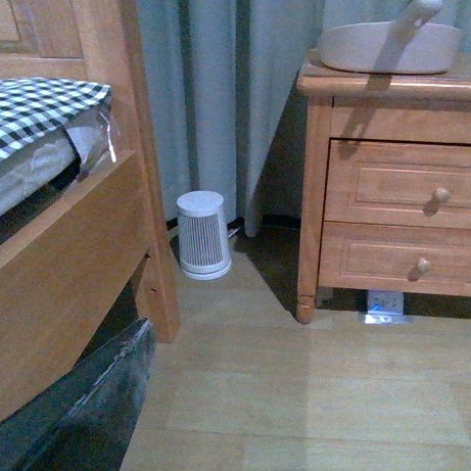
My fingers vs the black-and-white checked cover at <14, 113>: how far apart, left to right?
Answer:
Left 27.7 centimeters
how far is the black-and-white checked cover at <14, 113> in front of gripper along the direction its pointing
Answer:
34.8 centimeters
